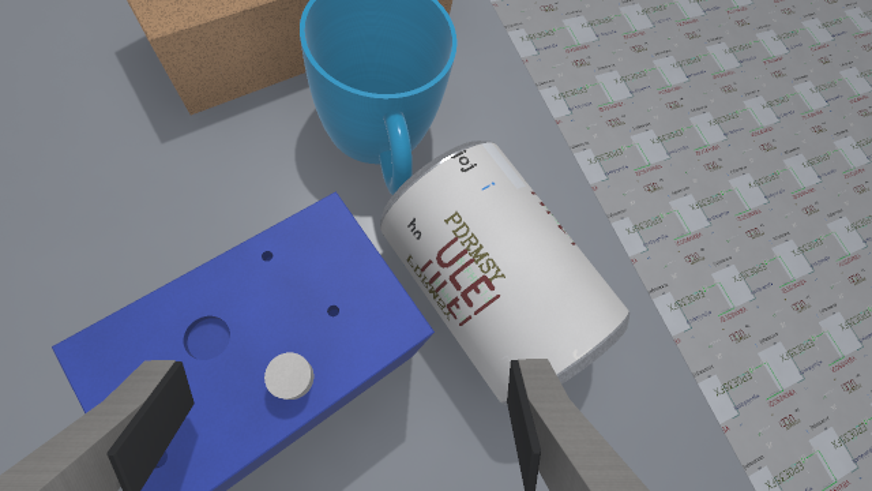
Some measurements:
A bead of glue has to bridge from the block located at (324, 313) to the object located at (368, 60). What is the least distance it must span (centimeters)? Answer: 3.4 cm
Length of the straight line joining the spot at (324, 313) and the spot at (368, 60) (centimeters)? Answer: 18.1 cm
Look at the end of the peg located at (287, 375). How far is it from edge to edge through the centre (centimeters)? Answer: 1.4 cm
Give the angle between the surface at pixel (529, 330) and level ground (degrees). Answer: 31 degrees
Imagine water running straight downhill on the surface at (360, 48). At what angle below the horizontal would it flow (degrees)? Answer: 83 degrees
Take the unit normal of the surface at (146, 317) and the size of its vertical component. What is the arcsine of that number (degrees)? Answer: 90 degrees
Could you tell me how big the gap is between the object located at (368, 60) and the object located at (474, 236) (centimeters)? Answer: 0.4 cm
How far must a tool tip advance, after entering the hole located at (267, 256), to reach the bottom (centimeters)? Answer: 0.7 cm
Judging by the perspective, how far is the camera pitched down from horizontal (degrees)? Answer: 68 degrees
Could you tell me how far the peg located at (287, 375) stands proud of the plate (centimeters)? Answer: 1.1 cm
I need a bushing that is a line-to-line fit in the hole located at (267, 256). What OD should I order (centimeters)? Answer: 0.4 cm
